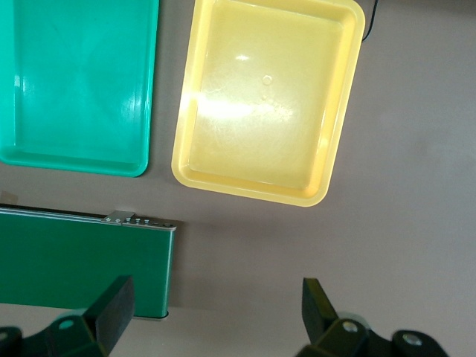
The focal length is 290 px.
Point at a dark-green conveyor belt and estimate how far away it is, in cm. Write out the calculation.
Location: (81, 261)
Edges: (79, 307), (88, 214)
Span in the image = √((88 − 79)² + (307 − 214)²) = 93 px
Physical span ≈ 15.2 cm
Depth = focal length × physical span ÷ span in the image = 290 × 15.2 ÷ 93 = 47.4 cm
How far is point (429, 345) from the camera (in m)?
0.09
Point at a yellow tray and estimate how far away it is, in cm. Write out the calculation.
Location: (268, 97)
Edges: (184, 82), (345, 106)
Span in the image = √((345 − 184)² + (106 − 82)²) = 163 px
Physical span ≈ 26.2 cm
Depth = focal length × physical span ÷ span in the image = 290 × 26.2 ÷ 163 = 46.6 cm
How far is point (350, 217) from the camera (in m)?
0.52
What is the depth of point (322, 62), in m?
0.48
